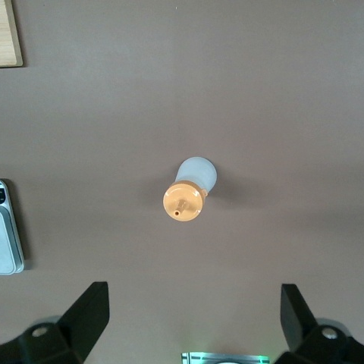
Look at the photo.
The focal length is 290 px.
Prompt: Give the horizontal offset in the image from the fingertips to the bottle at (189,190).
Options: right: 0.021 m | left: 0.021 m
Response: left: 0.021 m

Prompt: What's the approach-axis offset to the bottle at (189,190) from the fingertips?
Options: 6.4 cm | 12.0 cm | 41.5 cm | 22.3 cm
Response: 22.3 cm

